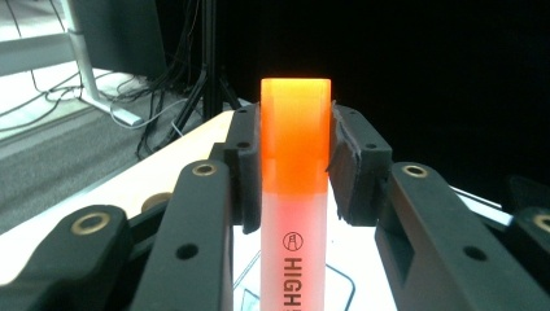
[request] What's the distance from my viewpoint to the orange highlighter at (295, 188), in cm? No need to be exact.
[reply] ~10 cm.
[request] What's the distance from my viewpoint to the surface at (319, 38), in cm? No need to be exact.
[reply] ~108 cm.
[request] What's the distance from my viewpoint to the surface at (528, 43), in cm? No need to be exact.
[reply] ~84 cm.
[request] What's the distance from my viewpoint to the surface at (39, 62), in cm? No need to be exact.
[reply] ~128 cm.
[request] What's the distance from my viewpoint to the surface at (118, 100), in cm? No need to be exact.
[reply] ~162 cm.
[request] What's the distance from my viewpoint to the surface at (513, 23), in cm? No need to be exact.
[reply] ~83 cm.
